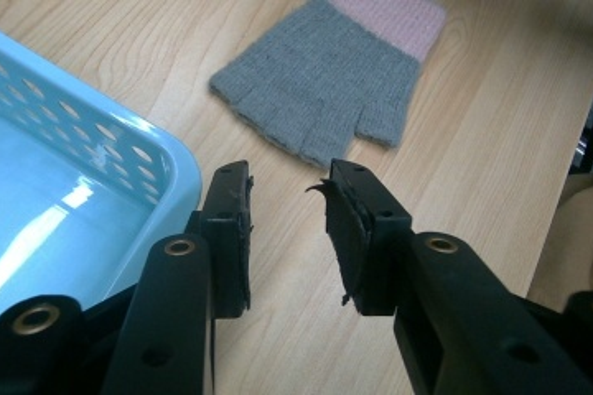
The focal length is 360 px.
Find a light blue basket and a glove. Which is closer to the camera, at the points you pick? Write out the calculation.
Light blue basket: at (58, 183), depth ~ 18.1 cm
Glove: at (317, 84), depth ~ 23.0 cm
Depths: 18.1 < 23.0
Closer: light blue basket
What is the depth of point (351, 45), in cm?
24.6
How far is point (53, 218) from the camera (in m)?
0.18
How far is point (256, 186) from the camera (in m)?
0.20
